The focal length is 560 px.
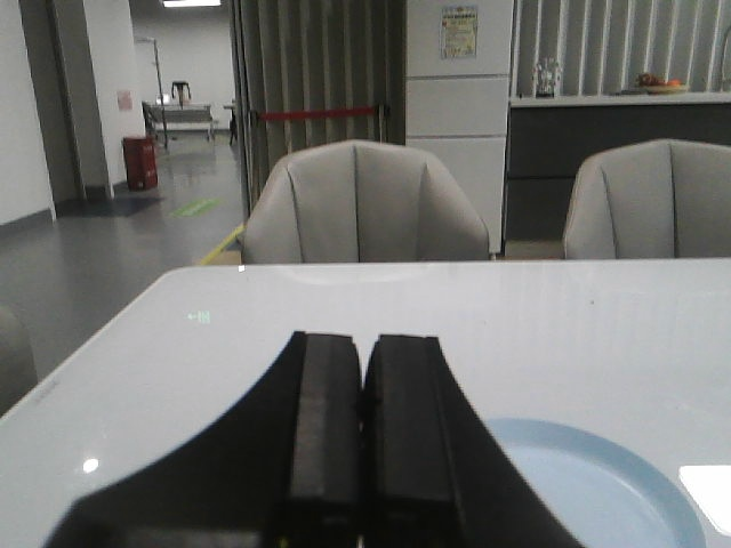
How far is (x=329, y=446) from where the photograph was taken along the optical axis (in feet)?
0.260

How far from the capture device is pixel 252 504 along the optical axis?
65 mm

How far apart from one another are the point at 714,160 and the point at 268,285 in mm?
847

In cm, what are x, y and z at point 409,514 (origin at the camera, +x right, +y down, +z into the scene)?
(0.5, 3.3, 6.9)

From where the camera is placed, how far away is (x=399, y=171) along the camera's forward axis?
1.156 m

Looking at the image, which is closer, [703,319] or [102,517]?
[102,517]

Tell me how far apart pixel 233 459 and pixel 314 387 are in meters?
0.022

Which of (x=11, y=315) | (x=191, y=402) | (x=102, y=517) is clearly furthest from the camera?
(x=11, y=315)

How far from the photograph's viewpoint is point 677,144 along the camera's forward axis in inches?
42.55

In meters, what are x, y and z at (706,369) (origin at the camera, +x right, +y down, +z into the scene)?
(0.334, 0.119, 0.556)

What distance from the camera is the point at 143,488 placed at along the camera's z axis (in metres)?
0.066

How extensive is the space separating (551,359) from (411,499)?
55.8 cm

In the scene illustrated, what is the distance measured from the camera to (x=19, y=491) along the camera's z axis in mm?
414

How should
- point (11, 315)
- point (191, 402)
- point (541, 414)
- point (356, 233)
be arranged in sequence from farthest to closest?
1. point (356, 233)
2. point (11, 315)
3. point (191, 402)
4. point (541, 414)

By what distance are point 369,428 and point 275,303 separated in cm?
69.0

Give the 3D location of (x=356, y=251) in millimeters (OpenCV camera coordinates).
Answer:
(-20, 6, 1172)

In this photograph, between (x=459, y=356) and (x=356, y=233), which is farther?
(x=356, y=233)

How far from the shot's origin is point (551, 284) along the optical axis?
806 millimetres

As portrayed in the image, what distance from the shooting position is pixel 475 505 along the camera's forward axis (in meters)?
0.070

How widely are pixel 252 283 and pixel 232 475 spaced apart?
0.789m

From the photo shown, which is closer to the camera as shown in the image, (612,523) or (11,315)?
(612,523)

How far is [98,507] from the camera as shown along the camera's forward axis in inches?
2.48

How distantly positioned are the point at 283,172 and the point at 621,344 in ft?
2.404
